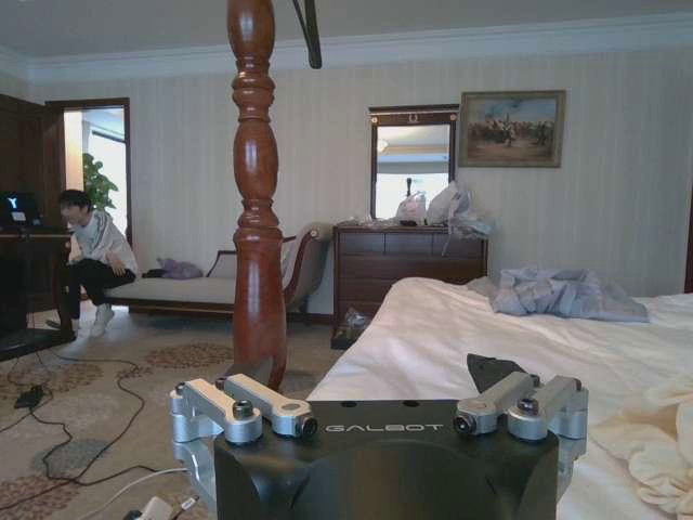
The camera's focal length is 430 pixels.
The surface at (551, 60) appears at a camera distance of 11.2 feet.
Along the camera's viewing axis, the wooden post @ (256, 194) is 2.5 feet out.
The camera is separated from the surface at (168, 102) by 13.2 feet.
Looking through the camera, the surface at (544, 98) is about 11.3 feet away.
